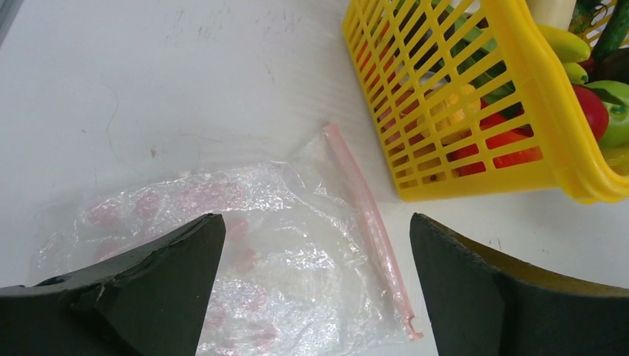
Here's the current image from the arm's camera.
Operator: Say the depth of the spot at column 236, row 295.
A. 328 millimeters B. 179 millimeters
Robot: A
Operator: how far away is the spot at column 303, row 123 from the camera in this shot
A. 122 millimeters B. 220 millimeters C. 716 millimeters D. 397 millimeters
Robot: D
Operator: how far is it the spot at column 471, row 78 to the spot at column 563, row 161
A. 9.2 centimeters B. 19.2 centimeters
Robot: A
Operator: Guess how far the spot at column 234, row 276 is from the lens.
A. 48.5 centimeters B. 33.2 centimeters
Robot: B
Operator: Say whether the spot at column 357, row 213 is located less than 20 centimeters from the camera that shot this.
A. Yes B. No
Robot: B
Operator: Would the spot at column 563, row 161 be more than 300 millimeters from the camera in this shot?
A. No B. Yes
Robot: A
